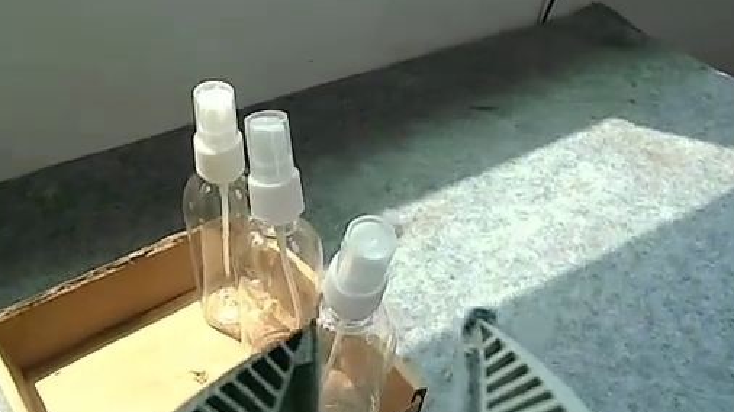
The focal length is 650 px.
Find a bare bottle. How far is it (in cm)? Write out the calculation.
Location: (357, 331)
Edge pixels: (318, 316), (389, 316)
Size in the image = 389 - 318 = 71 px
Real size ≈ 2.9 cm
Distance from the camera = focal length · real size / size in the image = 650 · 2.9 / 71 = 26.5 cm
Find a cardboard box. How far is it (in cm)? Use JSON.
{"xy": [93, 360], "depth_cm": 34.7}
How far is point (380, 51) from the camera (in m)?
0.571
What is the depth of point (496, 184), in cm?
47.1
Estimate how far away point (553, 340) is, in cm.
37.1
